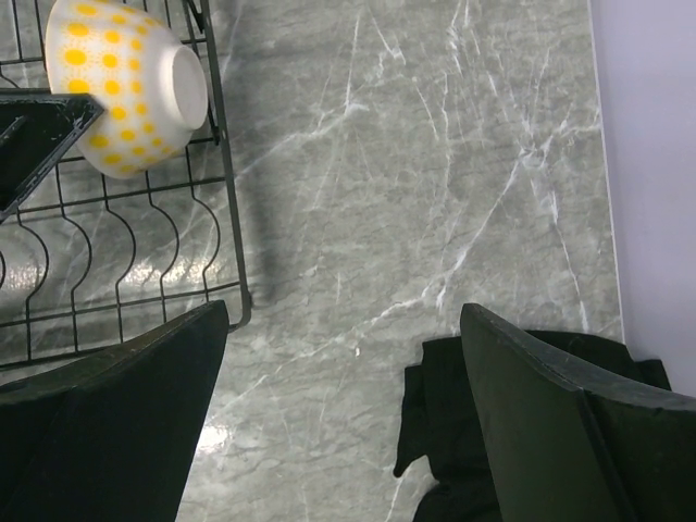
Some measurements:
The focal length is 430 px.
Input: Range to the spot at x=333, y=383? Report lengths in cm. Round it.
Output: 38
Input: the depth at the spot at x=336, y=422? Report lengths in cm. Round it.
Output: 38
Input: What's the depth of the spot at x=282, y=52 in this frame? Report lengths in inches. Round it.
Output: 16
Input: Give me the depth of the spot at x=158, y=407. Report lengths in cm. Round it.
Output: 10
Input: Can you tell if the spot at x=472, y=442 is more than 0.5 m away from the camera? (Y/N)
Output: N
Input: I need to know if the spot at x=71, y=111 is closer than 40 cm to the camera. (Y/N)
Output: Y
